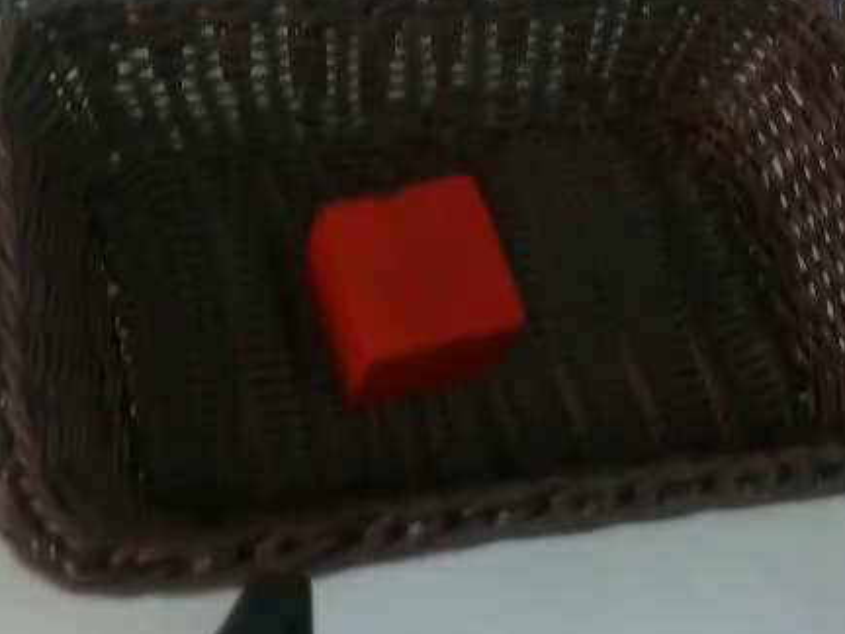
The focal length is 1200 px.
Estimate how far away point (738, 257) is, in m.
0.419
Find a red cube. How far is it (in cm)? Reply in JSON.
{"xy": [415, 288], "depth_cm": 33.8}
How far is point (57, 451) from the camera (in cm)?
31.4
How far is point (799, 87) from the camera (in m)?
0.411
